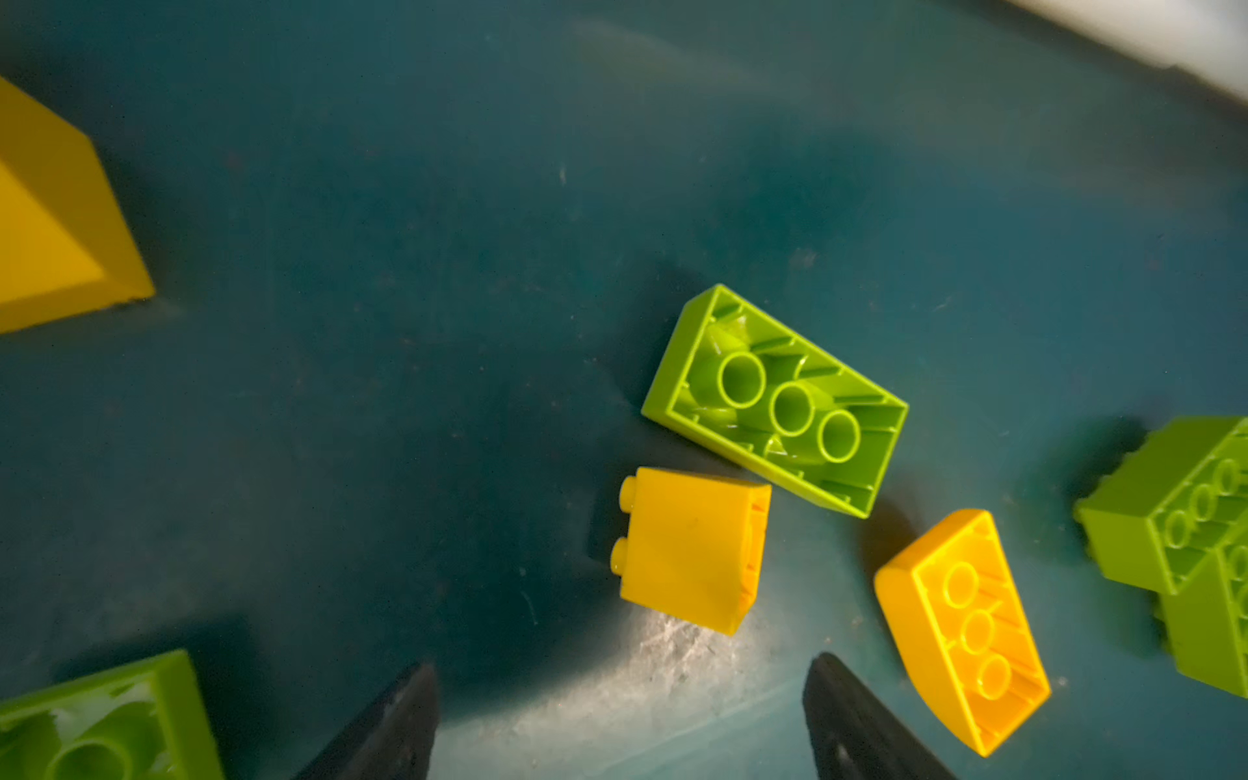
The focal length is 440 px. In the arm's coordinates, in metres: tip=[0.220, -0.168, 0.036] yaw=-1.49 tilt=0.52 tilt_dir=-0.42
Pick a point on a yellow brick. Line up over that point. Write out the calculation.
Yellow brick: at (689, 546)
Going straight down, the gripper lands at: (583, 624)
Offset right in the picture ~ 0.021 m
Offset up in the picture ~ 0.023 m
Picture right, in the arm's axes = (cos(yaw), sin(yaw)) = (cos(-1.49), sin(-1.49)) = (0.081, -0.997)
Picture up, in the arm's axes = (-sin(yaw), cos(yaw)) = (0.997, 0.081)
Move = offset right * picture right + offset up * picture up = 0.021 * (0.081, -0.997) + 0.023 * (0.997, 0.081) = (0.025, -0.019) m
Goal = tip + move = (0.220, -0.168) + (0.025, -0.019) = (0.245, -0.187) m
Length of the move = sqrt(0.025**2 + (-0.019)**2) = 0.031 m
Already lined up (within 0.02 m)? 0.031 >= 0.02, so no
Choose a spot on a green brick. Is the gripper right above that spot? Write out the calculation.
Green brick: at (777, 398)
Going straight down, the gripper lands at: (583, 624)
Offset right in the picture ~ 0.050 m
Offset up in the picture ~ 0.057 m
Picture right, in the arm's axes = (cos(yaw), sin(yaw)) = (cos(-1.49), sin(-1.49)) = (0.081, -0.997)
Picture up, in the arm's axes = (-sin(yaw), cos(yaw)) = (0.997, 0.081)
Move = offset right * picture right + offset up * picture up = 0.050 * (0.081, -0.997) + 0.057 * (0.997, 0.081) = (0.061, -0.045) m
Goal = tip + move = (0.220, -0.168) + (0.061, -0.045) = (0.281, -0.213) m
Length of the move = sqrt(0.061**2 + (-0.045)**2) = 0.076 m
Lined up (within 0.02 m)? 0.076 >= 0.02, so no
